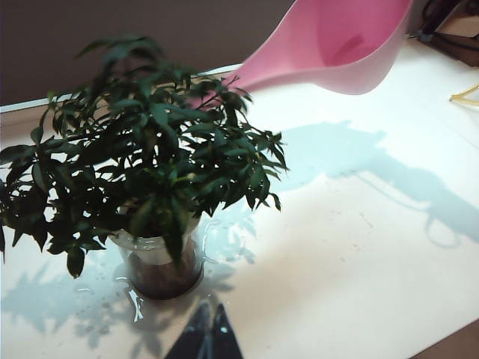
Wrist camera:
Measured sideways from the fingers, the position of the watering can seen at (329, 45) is 11 cm right.
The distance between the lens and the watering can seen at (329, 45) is 43 cm.
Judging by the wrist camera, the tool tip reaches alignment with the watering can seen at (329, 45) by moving up.
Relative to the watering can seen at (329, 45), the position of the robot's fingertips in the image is lower.
